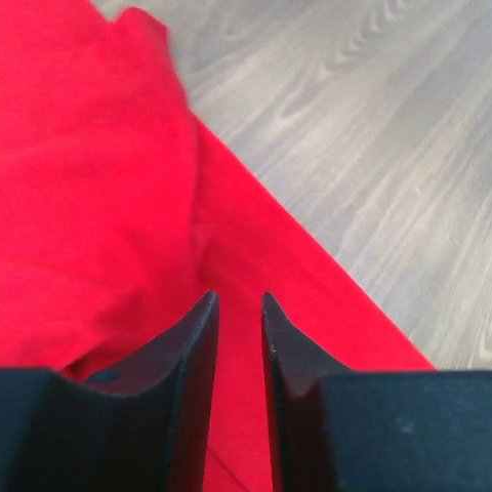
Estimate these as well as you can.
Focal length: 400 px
Is the red cloth at pixel (86, 209) within a radius of 2 in around the gripper fingertips? Return a boolean.
False
